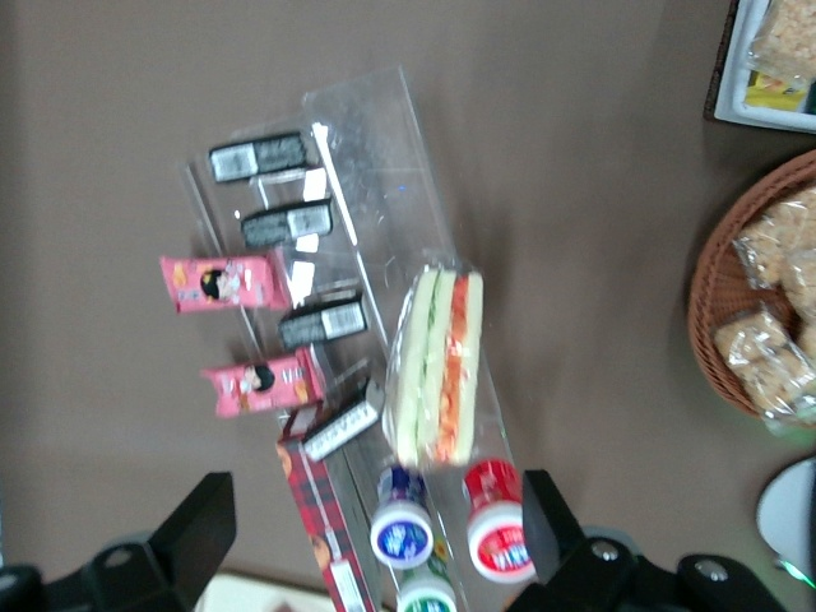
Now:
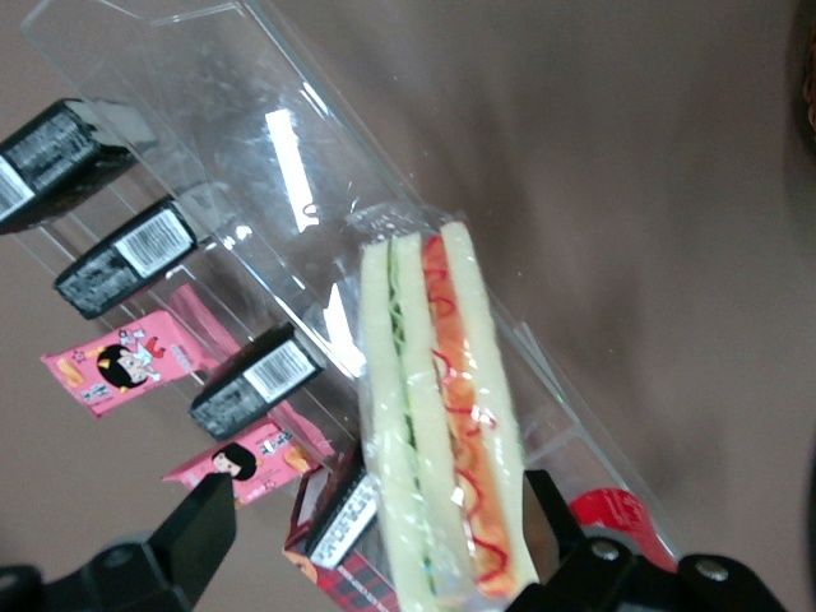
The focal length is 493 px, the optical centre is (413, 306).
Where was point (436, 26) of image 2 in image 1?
[497, 155]
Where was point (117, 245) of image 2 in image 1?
[289, 213]
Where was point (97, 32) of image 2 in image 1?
[329, 103]
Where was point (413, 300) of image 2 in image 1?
[444, 305]
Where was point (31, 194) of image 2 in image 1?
[255, 170]
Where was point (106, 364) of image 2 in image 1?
[207, 279]
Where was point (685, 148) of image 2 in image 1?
[617, 285]
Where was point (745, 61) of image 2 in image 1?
[666, 248]
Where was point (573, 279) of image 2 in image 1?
[522, 341]
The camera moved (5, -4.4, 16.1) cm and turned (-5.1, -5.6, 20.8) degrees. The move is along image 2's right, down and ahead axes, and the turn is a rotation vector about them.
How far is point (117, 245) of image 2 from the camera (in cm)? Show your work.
Match in image 1: (289, 213)
Lens distortion: small
With the camera's turn undone = (289, 213) rotated by (5.1, 5.6, -20.8) degrees = (304, 212)
Parallax in x = 304 - 117 = 187 px
Pixels from centre = 304 - 413 = -109 px
Depth = (focal length * move right - pixels from centre * move ahead) / parallax = (493 * 5 - (-109) * 16.1) / 187 = (2465 - (-1754.9)) / 187 = 4219.9 / 187 = 22.6 cm
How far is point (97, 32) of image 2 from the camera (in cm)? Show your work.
Match in image 1: (329, 103)
Lens distortion: small
With the camera's turn undone = (329, 103) rotated by (5.1, 5.6, -20.8) degrees = (299, 91)
Parallax in x = 299 - 97 = 202 px
Pixels from centre = 299 - 413 = -114 px
Depth = (focal length * move right - pixels from centre * move ahead) / parallax = (493 * 5 - (-114) * 16.1) / 202 = (2465 - (-1835.4)) / 202 = 4300.4 / 202 = 21.3 cm
